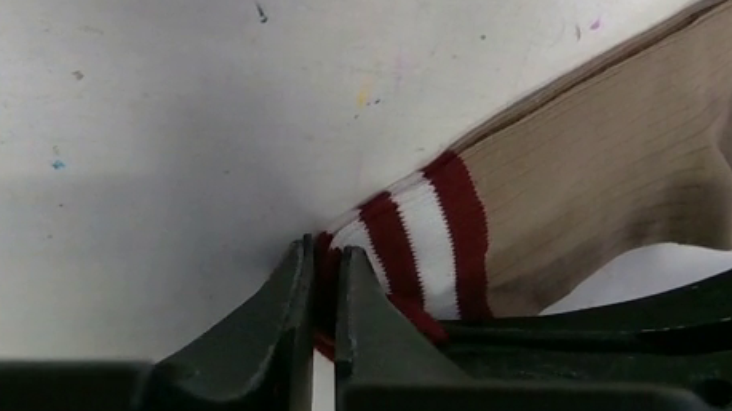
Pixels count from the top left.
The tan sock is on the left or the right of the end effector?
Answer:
Right, no doubt.
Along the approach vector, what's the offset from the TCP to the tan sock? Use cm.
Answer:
That'd be 5.8 centimetres.
